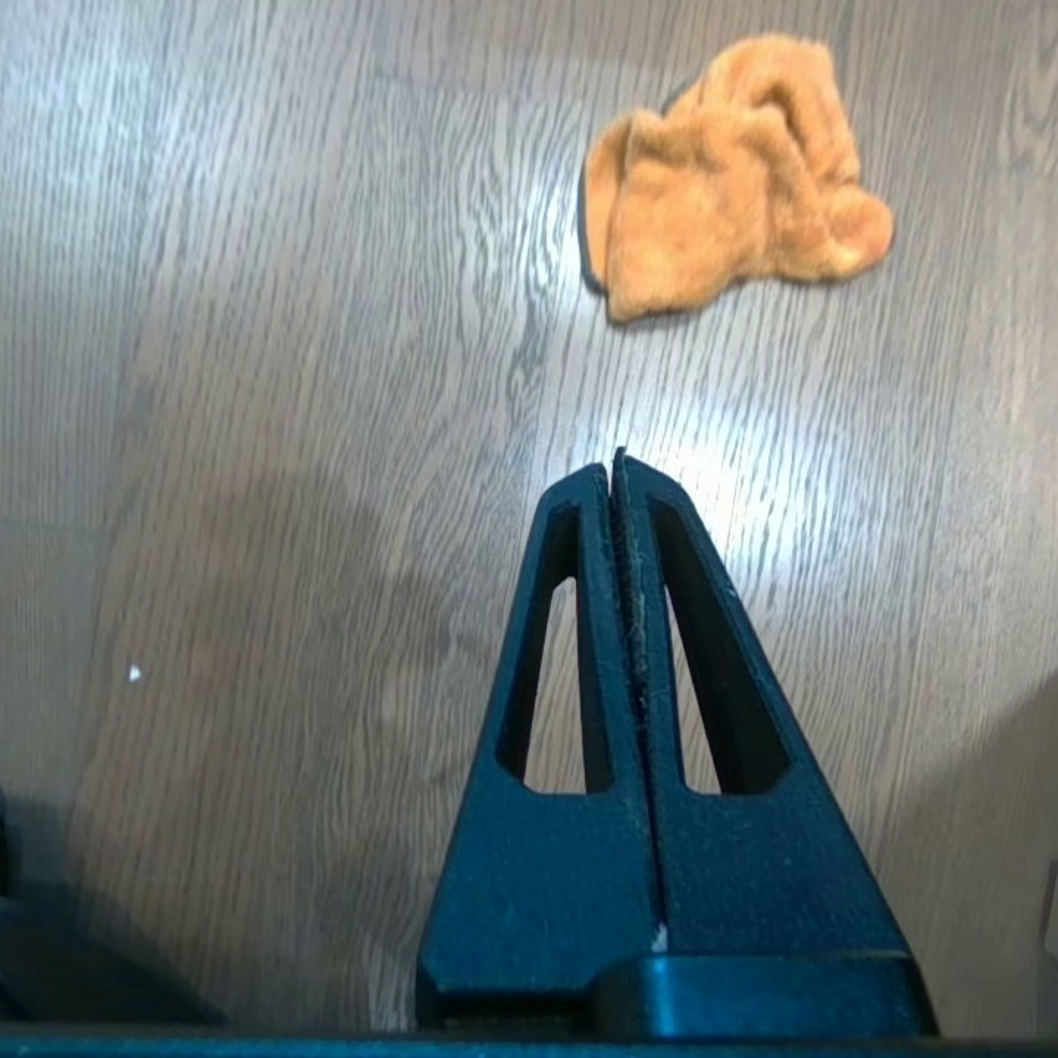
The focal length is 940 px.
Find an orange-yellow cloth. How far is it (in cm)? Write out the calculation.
Pixel: (725, 196)
Opposite edges: (585, 238), (852, 137)
Size in the image = √((852 − 585)² + (238 − 137)²) = 285 px
True size ≈ 17.3 cm
Depth = focal length × true size / size in the image = 940 × 17.3 / 285 = 57.1 cm
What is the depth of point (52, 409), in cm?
57.6
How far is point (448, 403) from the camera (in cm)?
57.8
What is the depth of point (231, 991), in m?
0.582
